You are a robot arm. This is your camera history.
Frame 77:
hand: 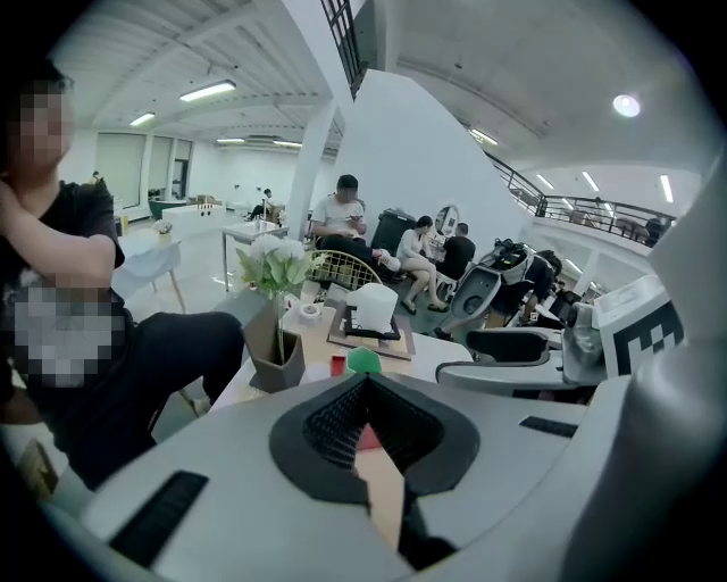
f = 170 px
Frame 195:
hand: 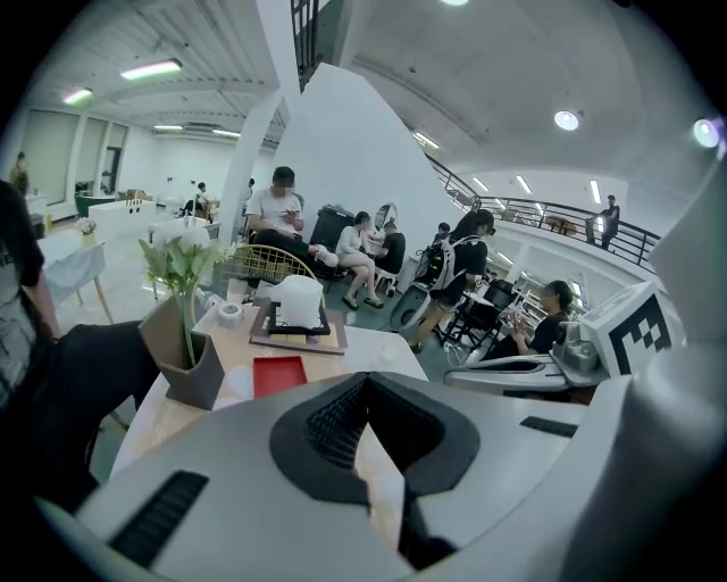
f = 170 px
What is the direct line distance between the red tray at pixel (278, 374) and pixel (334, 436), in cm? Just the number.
29.8
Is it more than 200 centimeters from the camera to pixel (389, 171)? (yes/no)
yes
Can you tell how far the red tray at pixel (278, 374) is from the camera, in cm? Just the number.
30.2
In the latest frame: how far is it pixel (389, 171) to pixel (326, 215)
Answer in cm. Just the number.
156.6
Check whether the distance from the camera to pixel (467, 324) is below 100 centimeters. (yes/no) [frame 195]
no
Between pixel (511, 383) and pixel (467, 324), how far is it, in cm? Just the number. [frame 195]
256.2
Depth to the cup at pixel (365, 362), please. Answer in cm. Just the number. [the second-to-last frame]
31.2
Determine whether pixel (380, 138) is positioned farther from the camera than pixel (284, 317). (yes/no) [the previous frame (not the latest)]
yes
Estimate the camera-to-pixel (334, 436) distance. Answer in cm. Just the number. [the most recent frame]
6.9
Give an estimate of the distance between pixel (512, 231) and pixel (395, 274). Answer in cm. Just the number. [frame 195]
415.3
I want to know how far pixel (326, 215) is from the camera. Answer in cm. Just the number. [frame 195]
232.5
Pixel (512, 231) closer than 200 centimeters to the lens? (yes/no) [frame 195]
no
